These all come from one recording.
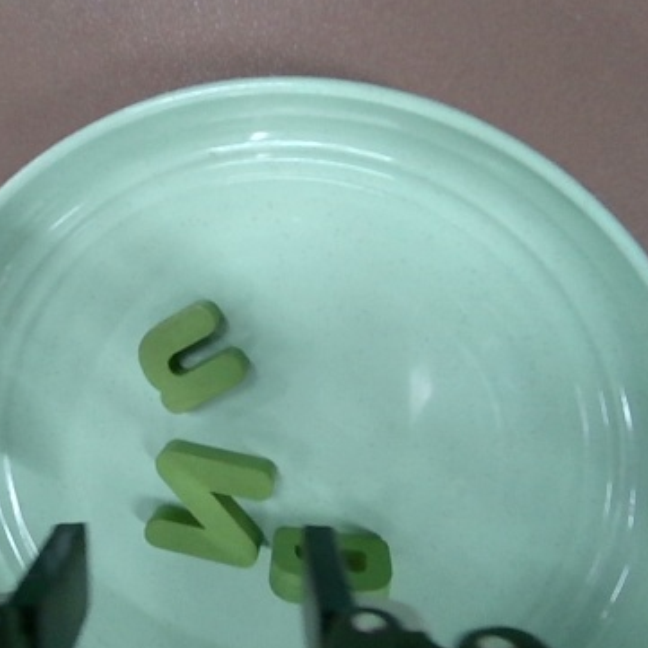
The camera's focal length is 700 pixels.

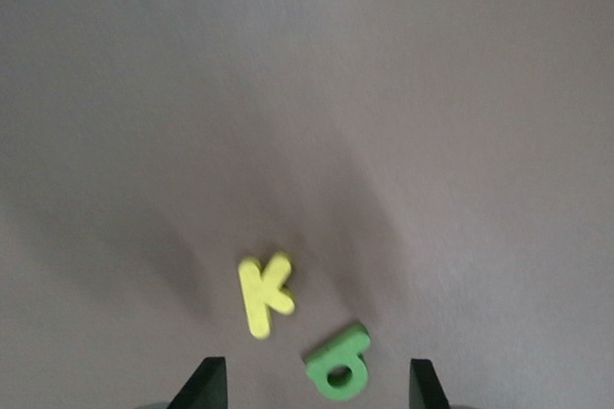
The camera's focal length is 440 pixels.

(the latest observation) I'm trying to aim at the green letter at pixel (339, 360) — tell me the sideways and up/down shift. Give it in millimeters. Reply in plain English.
8 millimeters to the right and 1 millimeter up, then it's aligned.
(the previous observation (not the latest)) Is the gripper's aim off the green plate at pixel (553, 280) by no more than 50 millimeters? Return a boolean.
False
